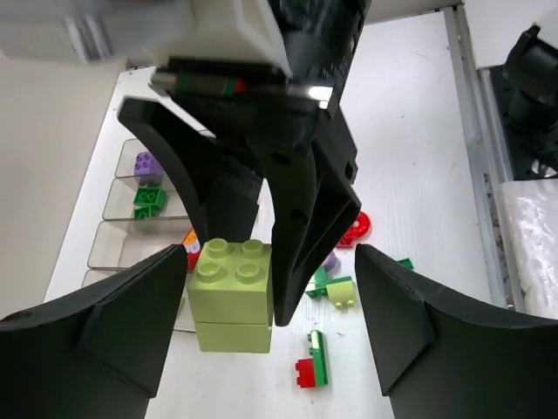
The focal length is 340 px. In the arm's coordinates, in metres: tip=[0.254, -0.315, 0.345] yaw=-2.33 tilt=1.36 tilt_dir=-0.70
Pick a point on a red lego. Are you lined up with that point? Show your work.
Red lego: pixel (305, 366)
Going straight down, the gripper lands at: (269, 252)
Gap right in the image ≈ -0.056 m, after correcting for the viewing angle (in raw pixels, the point is right of the landing spot)
Gap up in the image ≈ -0.032 m
Image right, in the arm's axes = (cos(yaw), sin(yaw)) = (cos(-2.33), sin(-2.33)) = (-0.688, -0.725)
Image up, in the arm's axes = (-sin(yaw), cos(yaw)) = (0.725, -0.688)
Move = gap right × image right + gap up × image up = -0.056 × (-0.688, -0.725) + (-0.032) × (0.725, -0.688) = (0.015, 0.063) m
New position = tip + move = (0.254, -0.315) + (0.015, 0.063) = (0.269, -0.252) m
Distance to move = √(0.015² + 0.063²) = 0.065 m
Lined up (within 0.02 m)? 0.065 ≥ 0.02, so no
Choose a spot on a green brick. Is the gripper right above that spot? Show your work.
Green brick: pixel (229, 287)
Going straight down, the gripper lands at: (269, 252)
Gap right in the image ≈ -0.011 m
Gap up in the image ≈ -0.017 m
Image right, in the arm's axes = (cos(yaw), sin(yaw)) = (cos(-2.33), sin(-2.33)) = (-0.688, -0.725)
Image up, in the arm's axes = (-sin(yaw), cos(yaw)) = (0.725, -0.688)
Move = gap right × image right + gap up × image up = -0.011 × (-0.688, -0.725) + (-0.017) × (0.725, -0.688) = (-0.005, 0.020) m
New position = tip + move = (0.254, -0.315) + (-0.005, 0.020) = (0.249, -0.295) m
Distance to move = √((-0.005)² + 0.020²) = 0.021 m
Lined up (within 0.02 m)? 0.021 ≥ 0.02, so no
